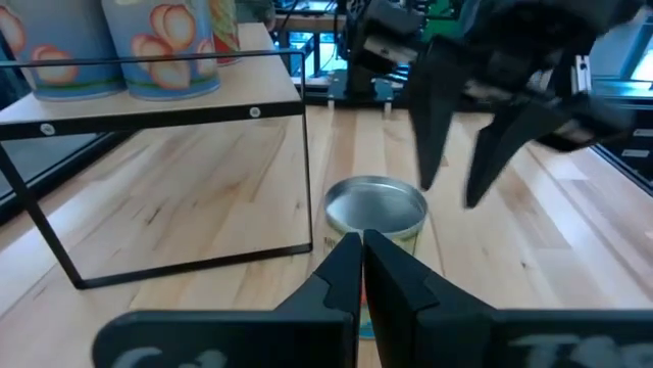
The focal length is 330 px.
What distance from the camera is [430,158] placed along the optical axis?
0.706 feet

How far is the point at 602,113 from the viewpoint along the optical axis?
0.682 ft

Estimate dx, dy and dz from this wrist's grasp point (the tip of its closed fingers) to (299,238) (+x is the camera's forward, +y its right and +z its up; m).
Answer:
(0.222, -0.040, -0.032)

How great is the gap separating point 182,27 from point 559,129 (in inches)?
10.35

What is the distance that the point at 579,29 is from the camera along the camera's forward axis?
17.2cm

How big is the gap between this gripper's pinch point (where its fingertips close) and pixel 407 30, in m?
0.157

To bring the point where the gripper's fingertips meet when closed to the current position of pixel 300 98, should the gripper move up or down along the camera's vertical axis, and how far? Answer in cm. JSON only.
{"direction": "up", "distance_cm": 8.4}

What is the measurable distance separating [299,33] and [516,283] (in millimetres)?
1743

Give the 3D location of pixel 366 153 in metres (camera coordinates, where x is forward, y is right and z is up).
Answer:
(0.481, 0.054, 0.048)

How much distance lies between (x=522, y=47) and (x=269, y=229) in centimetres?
26.4

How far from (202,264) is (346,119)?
373 millimetres

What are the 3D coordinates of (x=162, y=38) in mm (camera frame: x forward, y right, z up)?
(214, -109, 97)

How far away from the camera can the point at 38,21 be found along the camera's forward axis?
0.206 metres

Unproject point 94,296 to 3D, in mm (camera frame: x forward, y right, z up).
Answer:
(270, -194, -90)

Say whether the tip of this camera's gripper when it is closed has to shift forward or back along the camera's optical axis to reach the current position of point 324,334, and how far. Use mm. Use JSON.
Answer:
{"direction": "back", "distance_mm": 74}

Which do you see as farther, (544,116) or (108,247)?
(108,247)

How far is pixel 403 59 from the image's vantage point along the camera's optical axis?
0.726 ft

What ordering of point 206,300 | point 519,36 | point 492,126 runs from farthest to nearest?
point 206,300, point 492,126, point 519,36

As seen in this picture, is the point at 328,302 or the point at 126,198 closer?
the point at 328,302

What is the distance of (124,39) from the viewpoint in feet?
0.706

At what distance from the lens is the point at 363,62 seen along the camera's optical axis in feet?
0.765

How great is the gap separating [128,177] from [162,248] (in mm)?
159

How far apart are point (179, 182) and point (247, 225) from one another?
0.425 ft

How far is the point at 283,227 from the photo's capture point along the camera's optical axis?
34.6cm

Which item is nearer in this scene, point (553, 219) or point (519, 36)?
point (519, 36)

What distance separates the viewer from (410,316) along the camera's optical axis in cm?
6.2

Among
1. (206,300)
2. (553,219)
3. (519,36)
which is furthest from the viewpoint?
(553,219)
